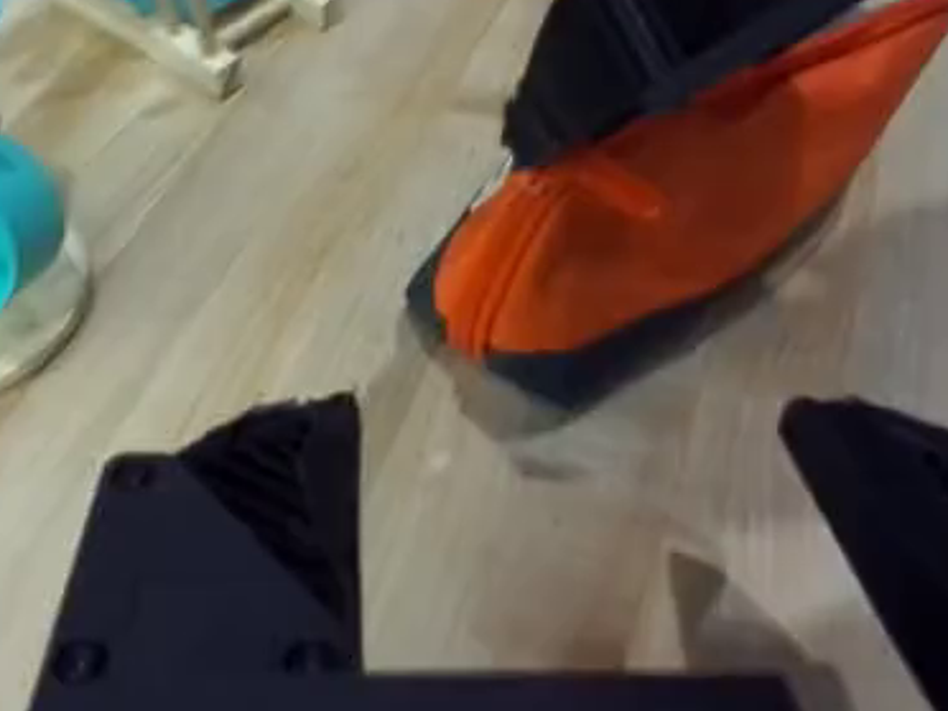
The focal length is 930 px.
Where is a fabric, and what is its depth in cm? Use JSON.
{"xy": [615, 235], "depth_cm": 28.4}
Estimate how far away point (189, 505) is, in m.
0.17
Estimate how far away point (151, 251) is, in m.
0.38
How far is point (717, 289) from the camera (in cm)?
34.8
